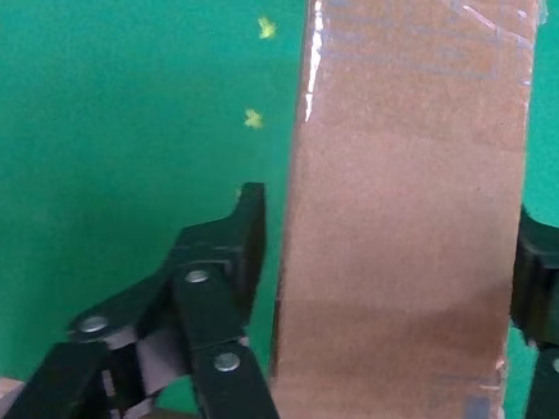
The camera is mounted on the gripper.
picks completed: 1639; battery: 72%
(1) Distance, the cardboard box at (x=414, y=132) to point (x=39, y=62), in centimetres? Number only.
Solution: 34.1
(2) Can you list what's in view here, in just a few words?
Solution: Cardboard box, black gripper fingers, green surface
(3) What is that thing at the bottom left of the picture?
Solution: It is a black jointed gripper finger with metal screws or pins.
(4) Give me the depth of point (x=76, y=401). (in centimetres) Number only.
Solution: 9.0
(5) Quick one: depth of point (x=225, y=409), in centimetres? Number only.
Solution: 8.5
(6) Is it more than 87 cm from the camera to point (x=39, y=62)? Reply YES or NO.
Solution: NO
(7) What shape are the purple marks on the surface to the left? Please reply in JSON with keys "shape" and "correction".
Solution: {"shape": "small star-like or cross-like marks", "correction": "the marks are yellow, not purple"}
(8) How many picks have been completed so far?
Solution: 1639 picks
